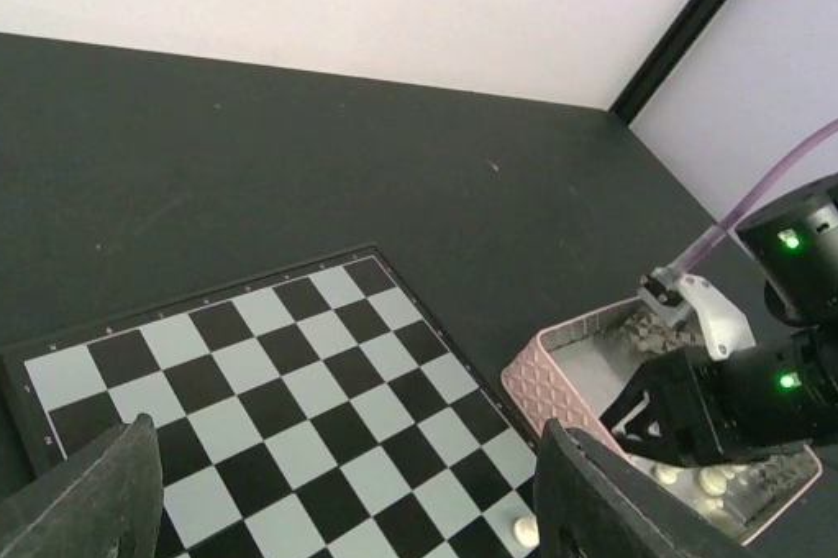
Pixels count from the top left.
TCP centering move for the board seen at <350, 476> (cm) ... left by 0.2 and down by 20.4
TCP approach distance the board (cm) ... 19.4
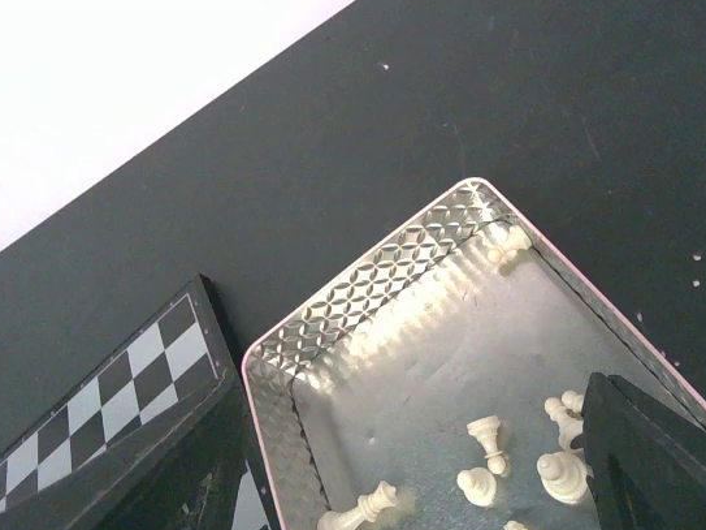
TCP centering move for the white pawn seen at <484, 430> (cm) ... right by 3.5 and down by 11.5
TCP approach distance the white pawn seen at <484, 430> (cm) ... 10.1
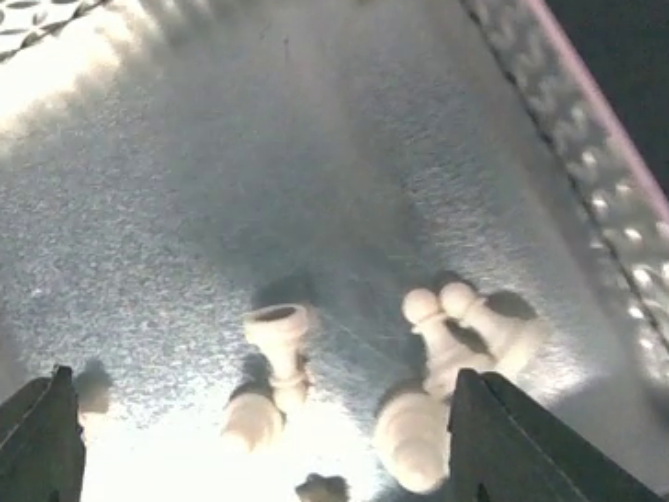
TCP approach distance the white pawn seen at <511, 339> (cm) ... 5.2
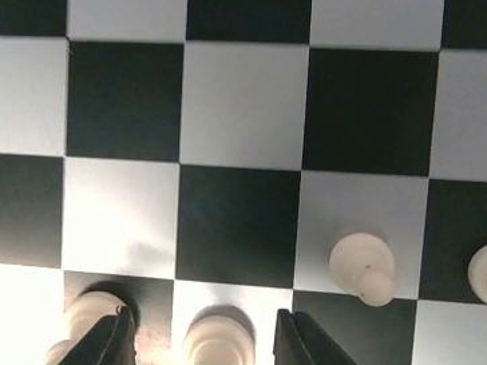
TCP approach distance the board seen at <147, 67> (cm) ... 6.2
